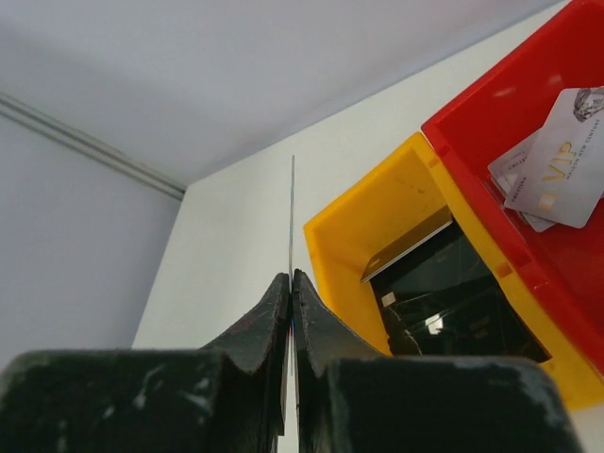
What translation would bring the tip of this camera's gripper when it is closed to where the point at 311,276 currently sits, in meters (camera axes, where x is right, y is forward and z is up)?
(0.014, 0.248, -0.030)

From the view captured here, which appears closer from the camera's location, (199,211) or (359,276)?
(359,276)

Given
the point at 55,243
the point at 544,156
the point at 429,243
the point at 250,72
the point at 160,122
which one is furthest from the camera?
the point at 55,243

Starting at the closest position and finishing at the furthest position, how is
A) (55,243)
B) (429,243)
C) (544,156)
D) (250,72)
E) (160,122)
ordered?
(544,156) → (429,243) → (250,72) → (160,122) → (55,243)

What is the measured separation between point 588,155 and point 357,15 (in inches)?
10.50

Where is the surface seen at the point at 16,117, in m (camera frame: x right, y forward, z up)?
(-0.515, 0.659, 0.202)

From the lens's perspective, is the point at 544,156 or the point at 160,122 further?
the point at 160,122

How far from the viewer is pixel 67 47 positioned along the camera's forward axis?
1.666 feet

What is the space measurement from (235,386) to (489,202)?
19.9 centimetres

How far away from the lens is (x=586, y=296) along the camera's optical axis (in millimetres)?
208

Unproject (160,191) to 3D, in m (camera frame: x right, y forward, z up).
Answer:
(-0.318, 0.833, 0.087)

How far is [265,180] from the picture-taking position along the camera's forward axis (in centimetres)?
56.7

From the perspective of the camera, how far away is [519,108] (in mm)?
245

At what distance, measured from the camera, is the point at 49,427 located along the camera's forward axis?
0.097ft

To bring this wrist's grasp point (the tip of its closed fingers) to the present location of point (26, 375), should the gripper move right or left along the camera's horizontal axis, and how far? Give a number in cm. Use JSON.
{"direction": "left", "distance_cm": 2.1}

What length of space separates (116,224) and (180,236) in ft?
0.495

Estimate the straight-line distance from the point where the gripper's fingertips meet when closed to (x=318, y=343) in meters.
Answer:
0.070

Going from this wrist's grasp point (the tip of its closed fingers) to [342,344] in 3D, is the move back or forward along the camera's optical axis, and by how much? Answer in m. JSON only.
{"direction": "back", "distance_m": 0.070}

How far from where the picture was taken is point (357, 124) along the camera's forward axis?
1.484ft

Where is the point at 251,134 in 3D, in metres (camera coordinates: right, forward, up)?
(-0.083, 0.610, 0.157)

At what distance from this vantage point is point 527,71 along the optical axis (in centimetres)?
22.9

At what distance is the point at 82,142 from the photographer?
2.368 ft

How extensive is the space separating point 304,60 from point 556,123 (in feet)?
0.980

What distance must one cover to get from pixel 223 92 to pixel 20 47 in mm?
298

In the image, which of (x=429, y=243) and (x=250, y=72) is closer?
(x=429, y=243)

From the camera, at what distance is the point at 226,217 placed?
2.022 feet

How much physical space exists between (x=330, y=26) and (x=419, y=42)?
0.319 ft
